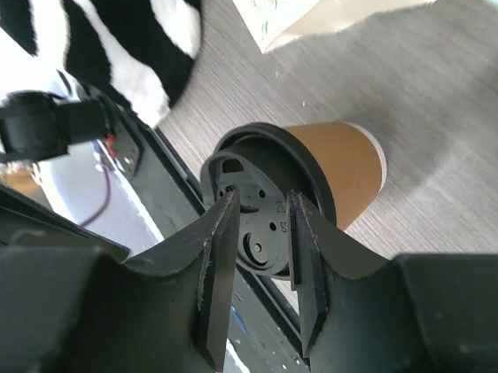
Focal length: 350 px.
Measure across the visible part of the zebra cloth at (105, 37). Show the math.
Actual span ~ 18.1 cm
Opposite edges: (11, 37), (200, 37)
Span in pixels = 200 - 11 = 189 px
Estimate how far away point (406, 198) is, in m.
0.230
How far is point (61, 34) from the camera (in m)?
0.294
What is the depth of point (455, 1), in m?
0.182
